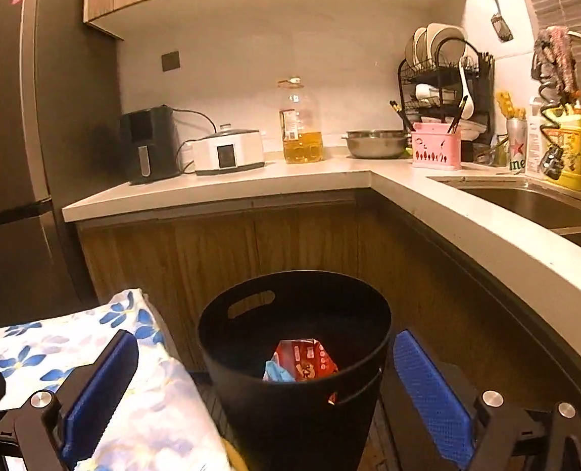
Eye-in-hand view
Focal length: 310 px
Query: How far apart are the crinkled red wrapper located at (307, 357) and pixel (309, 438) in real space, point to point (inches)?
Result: 7 inches.
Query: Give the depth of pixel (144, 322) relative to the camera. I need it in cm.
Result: 46 centimetres.
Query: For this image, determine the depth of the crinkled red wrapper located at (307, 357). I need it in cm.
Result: 45 centimetres.
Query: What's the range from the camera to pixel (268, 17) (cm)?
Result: 117 centimetres.
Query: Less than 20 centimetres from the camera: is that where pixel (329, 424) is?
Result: No.
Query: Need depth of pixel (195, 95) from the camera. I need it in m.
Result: 1.27 metres.
